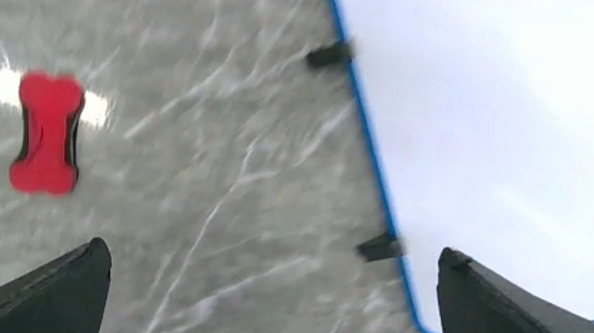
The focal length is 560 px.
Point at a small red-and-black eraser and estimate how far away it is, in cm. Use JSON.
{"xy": [45, 166], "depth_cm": 33.7}
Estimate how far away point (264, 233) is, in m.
0.410
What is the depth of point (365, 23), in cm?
38.6
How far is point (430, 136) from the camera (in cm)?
38.8
